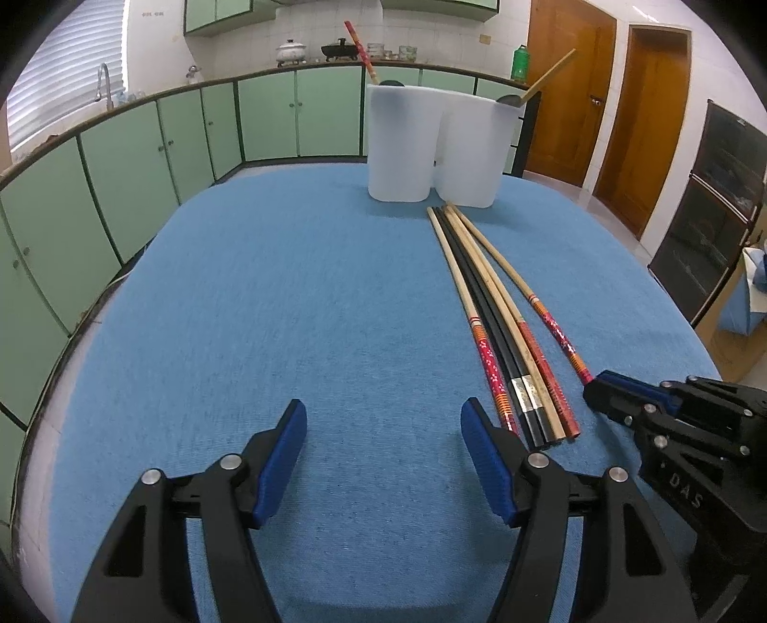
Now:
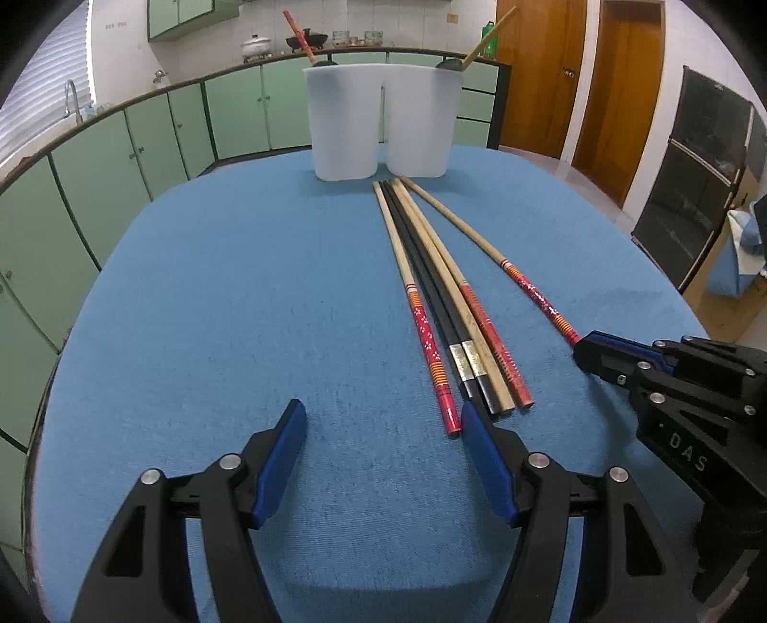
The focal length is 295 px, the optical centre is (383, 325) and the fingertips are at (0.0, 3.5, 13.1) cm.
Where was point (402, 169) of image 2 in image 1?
[452, 196]
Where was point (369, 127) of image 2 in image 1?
[428, 151]
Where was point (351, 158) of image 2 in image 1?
[407, 181]
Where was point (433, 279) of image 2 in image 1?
[493, 313]
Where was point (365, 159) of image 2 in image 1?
[420, 183]
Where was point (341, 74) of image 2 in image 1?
[407, 96]
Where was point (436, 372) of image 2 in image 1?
[500, 402]
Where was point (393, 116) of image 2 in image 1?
[450, 143]
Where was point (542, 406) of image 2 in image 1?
[584, 436]
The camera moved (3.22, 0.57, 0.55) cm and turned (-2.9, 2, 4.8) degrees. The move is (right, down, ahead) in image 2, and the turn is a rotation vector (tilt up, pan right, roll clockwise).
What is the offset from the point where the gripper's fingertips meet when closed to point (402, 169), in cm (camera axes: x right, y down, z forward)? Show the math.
Same point in image 1: (452, 196)
Lens distortion: too large to triangulate
Depth by eye ≈ 27.0 cm
Right of the camera ≈ 2.0 cm
Down from the camera ≈ -15.9 cm
Offset = (right, down, depth) - fingertips = (2.0, -15.9, 27.0) - (0.0, 3.5, 13.1) = (2.0, -19.4, 13.9) cm
If I closed now, would that point be between the fingertips? no
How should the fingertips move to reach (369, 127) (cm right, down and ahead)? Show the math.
Same point in image 1: (428, 151)
Lens distortion: too large to triangulate
Depth by eye ≈ 22.8 cm
Right of the camera ≈ -1.2 cm
Down from the camera ≈ -18.4 cm
Offset = (right, down, depth) - fingertips = (-1.2, -18.4, 22.8) - (0.0, 3.5, 13.1) = (-1.2, -21.9, 9.7) cm
If I closed now, would that point be between the fingertips? no
